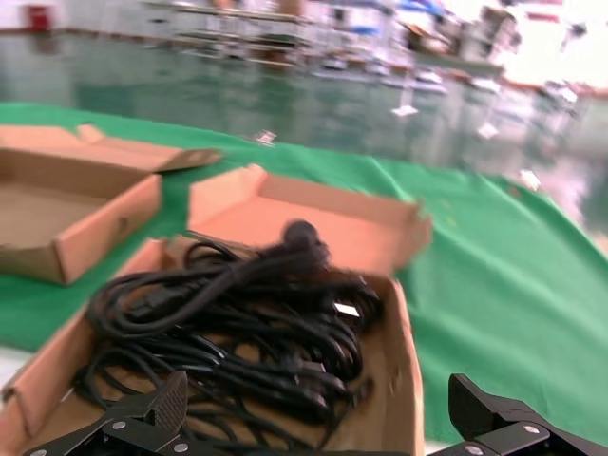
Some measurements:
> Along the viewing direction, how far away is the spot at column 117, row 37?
5118 millimetres, roughly.
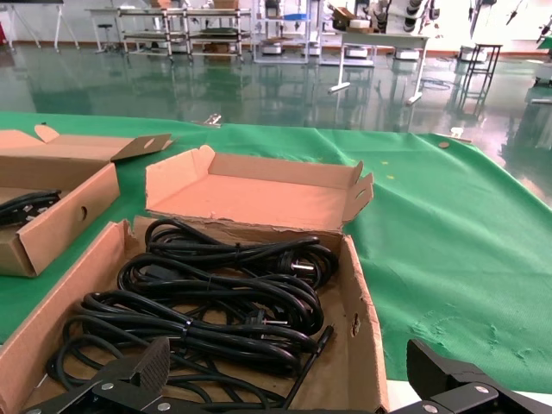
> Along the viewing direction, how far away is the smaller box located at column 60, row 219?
381 millimetres, roughly.
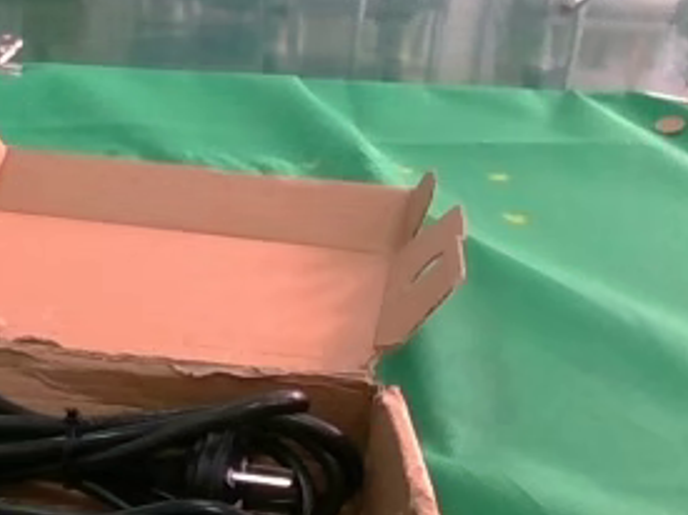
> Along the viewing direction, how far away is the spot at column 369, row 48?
3083 millimetres, roughly.
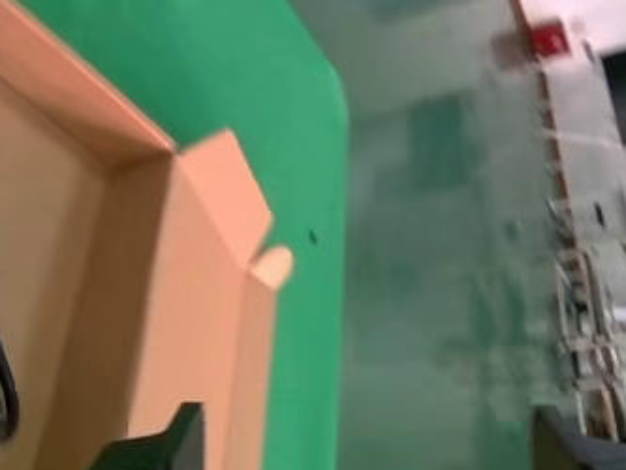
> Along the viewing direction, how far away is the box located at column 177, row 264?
528 millimetres, roughly.
